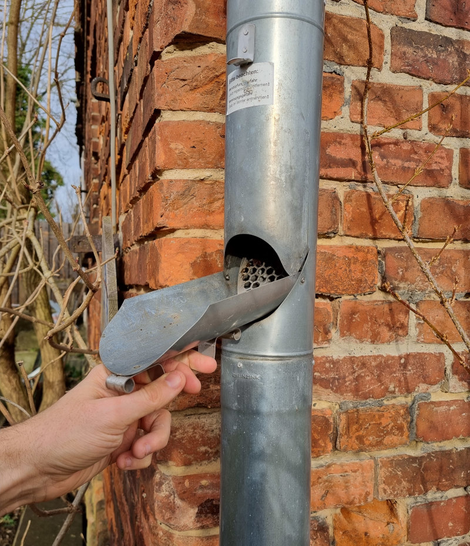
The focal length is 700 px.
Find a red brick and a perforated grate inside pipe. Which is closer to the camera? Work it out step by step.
Red brick: pixel (376, 375), depth ≈ 112.7 cm
Perforated grate inside pipe: pixel (256, 274), depth ≈ 95.2 cm
Comparison: 95.2 < 112.7
Answer: perforated grate inside pipe
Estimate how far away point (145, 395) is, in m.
0.88
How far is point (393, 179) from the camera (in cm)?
113.0
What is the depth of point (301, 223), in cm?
90.3
